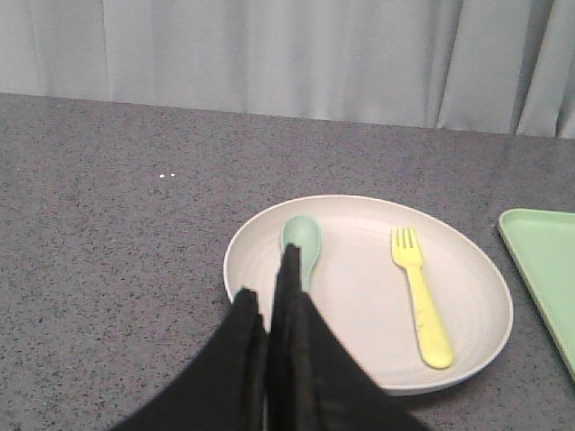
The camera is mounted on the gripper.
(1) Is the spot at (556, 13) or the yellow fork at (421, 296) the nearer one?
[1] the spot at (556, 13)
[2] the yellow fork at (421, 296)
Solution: [2] the yellow fork at (421, 296)
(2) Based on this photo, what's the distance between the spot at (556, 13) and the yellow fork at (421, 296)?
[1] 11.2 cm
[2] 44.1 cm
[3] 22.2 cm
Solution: [2] 44.1 cm
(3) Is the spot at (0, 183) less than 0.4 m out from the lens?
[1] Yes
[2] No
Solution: [2] No
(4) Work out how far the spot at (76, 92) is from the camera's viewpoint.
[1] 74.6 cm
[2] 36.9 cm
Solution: [1] 74.6 cm
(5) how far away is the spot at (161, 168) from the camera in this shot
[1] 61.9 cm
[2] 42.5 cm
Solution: [1] 61.9 cm
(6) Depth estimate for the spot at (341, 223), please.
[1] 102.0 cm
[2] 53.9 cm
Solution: [2] 53.9 cm
